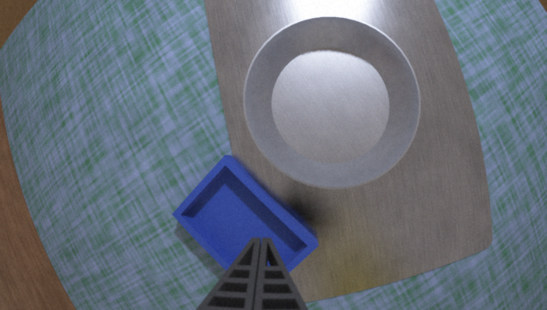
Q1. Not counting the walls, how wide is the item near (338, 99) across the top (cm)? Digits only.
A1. 14.0

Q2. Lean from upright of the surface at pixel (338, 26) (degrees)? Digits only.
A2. 32

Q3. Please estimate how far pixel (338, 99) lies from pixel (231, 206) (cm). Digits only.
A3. 13.4

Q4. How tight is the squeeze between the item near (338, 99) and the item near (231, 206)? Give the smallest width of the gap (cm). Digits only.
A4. 2.6

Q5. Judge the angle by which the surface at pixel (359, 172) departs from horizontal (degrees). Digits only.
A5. 55

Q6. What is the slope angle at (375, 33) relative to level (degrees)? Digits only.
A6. 66

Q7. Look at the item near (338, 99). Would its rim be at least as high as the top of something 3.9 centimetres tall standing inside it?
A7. No

